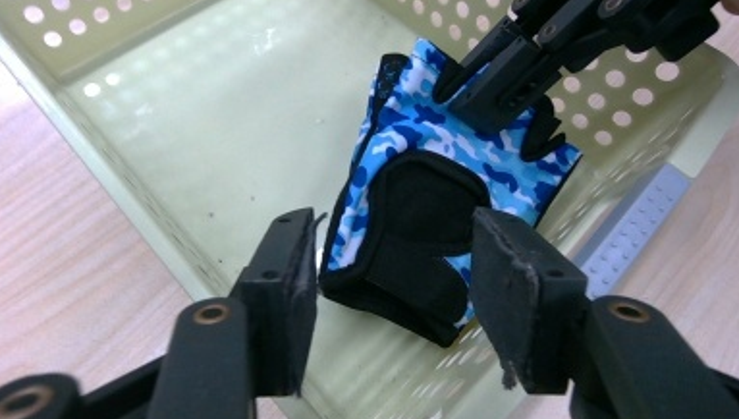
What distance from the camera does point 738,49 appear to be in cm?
29.2

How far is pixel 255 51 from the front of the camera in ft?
0.87

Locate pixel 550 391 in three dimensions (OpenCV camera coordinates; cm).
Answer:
(3.2, 3.3, 7.5)

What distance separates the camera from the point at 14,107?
0.773ft

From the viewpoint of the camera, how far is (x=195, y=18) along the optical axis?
0.28 meters

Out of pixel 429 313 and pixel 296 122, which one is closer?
pixel 429 313

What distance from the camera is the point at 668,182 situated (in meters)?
0.14

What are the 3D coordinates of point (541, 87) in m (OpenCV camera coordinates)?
(0.066, -0.047, 0.161)

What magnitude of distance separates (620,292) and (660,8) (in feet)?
0.45

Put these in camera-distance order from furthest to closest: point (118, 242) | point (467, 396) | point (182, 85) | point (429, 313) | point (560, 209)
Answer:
point (182, 85) → point (560, 209) → point (118, 242) → point (429, 313) → point (467, 396)

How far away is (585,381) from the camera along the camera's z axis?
0.07 meters

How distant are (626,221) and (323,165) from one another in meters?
0.15

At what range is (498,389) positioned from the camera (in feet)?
0.36

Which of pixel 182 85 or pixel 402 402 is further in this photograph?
pixel 182 85

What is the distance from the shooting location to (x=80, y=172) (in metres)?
0.22

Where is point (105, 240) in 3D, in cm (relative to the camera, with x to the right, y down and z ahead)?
(-13.2, 1.5, 20.6)

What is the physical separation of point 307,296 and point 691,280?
220 mm

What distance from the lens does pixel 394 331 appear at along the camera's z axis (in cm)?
19.5

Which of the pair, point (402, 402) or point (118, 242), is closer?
point (402, 402)

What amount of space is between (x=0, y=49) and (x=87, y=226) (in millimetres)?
90

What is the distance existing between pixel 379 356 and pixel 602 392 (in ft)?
0.45

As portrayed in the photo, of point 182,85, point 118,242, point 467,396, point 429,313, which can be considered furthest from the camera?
point 182,85

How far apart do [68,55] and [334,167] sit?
6.81 inches
